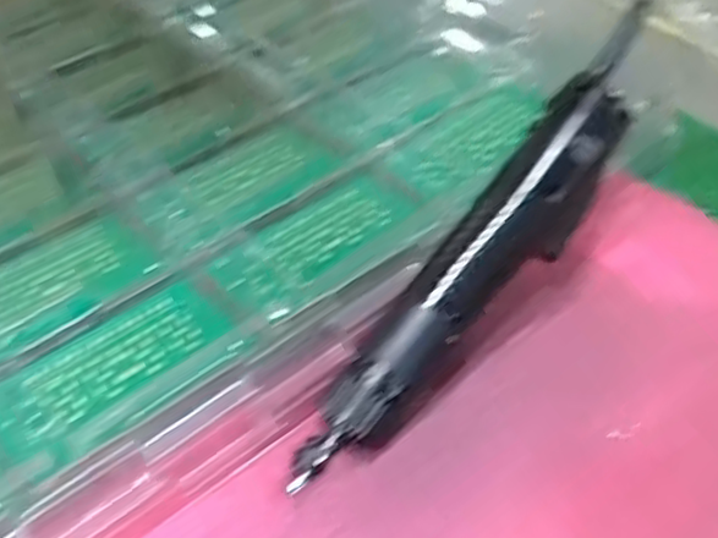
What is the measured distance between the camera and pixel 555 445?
0.37 m

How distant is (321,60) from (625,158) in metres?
0.20

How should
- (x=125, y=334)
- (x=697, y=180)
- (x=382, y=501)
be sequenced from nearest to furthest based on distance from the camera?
(x=382, y=501) → (x=125, y=334) → (x=697, y=180)

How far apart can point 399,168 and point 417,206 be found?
0.097ft

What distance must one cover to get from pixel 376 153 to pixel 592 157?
12.8 cm

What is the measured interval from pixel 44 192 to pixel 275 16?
0.20m

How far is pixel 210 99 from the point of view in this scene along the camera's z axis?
0.50m

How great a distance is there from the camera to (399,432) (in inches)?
14.22

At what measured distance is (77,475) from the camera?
0.32 meters

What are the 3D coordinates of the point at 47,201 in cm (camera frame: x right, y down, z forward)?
(-16.6, -3.6, 43.8)

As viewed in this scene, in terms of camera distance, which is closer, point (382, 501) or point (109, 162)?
point (382, 501)

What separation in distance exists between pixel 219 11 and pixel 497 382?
1.084 feet

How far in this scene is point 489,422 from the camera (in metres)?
0.37

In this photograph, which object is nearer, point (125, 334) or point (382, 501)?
point (382, 501)

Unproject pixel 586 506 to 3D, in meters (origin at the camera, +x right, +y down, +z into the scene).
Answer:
(0.096, 0.101, 0.350)

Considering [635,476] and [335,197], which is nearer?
[635,476]

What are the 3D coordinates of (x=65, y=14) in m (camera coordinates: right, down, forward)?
(-0.205, -0.178, 0.577)

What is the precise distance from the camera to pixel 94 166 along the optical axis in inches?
18.08

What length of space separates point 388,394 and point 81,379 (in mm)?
132

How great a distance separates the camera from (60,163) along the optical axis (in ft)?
1.50

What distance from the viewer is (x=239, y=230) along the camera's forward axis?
41.8 centimetres

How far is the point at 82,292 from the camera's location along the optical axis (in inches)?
15.46

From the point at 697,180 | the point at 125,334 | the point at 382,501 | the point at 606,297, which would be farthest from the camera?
the point at 697,180
